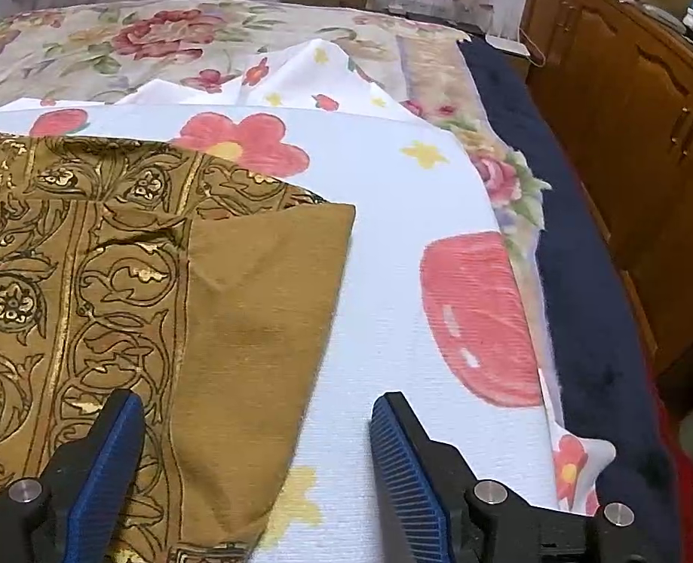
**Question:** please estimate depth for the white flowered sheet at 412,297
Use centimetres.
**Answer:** Roughly 16.8 cm.

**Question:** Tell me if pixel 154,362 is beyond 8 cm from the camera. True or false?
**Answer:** true

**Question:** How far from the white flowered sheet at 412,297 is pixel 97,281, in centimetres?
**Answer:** Roughly 10.8 cm in a straight line.

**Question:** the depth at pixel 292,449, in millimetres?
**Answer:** About 120 mm from the camera.

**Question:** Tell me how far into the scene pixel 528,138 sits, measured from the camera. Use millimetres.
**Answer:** Around 750 mm.

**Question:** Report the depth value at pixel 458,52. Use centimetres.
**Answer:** Pixel 458,52 sits about 97.8 cm away.

